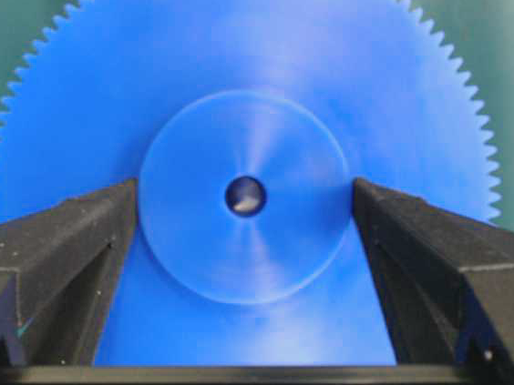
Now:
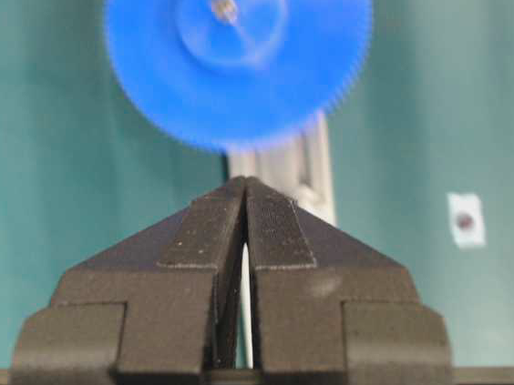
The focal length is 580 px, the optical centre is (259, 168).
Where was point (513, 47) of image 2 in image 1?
out of view
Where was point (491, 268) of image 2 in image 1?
out of view
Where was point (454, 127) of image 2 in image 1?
out of view
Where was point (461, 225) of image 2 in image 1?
out of view
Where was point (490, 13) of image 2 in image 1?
out of view
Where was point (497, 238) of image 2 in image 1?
out of view
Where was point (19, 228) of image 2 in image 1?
out of view
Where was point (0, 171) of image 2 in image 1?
out of view
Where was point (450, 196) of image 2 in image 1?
out of view
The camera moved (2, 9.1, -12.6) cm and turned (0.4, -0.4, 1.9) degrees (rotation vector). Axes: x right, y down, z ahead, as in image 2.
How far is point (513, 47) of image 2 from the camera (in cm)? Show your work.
Same point in image 1: out of view, so can't triangulate
Depth by eye ~ 35.3 cm
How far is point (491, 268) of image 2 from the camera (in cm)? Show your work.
Same point in image 1: out of view, so can't triangulate
Depth by eye ~ 35.0 cm
